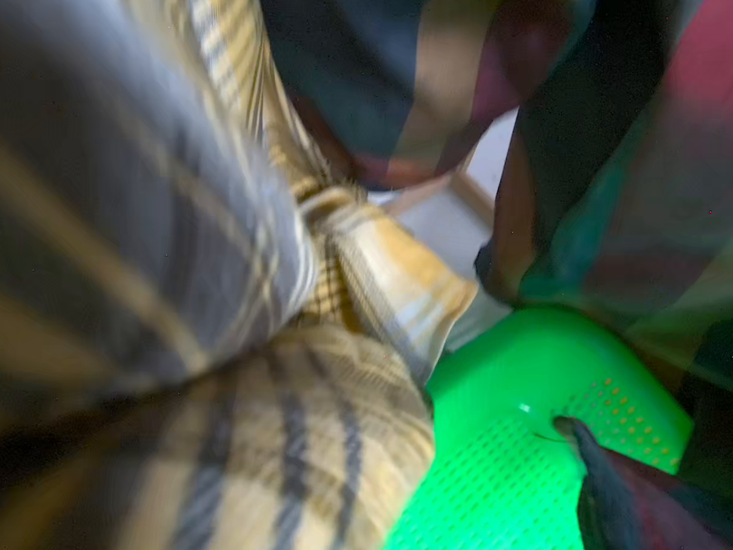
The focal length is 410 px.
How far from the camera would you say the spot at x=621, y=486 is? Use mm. 80 millimetres
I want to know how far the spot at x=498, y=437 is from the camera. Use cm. 33.2 centimetres
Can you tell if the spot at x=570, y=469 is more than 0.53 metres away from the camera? no
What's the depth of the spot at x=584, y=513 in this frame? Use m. 0.091 metres
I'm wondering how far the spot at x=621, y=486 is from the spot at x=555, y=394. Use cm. 26.3 centimetres
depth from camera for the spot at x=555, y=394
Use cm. 31.8 centimetres
